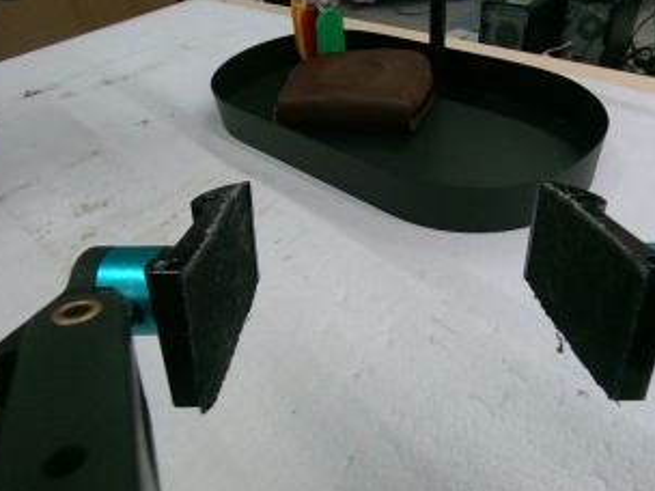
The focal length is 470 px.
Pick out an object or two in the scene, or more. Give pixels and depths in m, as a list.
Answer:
- wallet (356, 89): 0.324 m

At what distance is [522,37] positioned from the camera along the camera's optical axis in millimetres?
1522

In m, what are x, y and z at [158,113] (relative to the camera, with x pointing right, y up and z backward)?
(-0.143, 0.113, -0.406)

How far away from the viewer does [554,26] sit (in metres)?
1.539

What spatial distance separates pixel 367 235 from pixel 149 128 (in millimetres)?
230

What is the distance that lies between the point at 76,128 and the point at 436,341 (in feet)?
1.179

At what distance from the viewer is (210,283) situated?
8.6 centimetres

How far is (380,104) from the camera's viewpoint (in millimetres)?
313

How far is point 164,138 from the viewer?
368mm

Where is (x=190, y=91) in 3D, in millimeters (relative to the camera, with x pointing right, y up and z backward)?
(-124, 140, -432)

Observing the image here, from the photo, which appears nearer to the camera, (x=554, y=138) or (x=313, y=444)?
(x=313, y=444)

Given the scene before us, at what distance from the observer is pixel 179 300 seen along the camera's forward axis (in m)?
0.076

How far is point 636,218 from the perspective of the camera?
0.231 meters

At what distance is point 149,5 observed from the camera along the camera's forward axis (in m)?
1.542

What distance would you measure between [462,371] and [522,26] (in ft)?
5.394

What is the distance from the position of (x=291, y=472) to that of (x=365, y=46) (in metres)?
0.353

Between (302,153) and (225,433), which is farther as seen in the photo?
(302,153)

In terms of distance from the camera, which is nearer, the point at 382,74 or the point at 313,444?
the point at 313,444
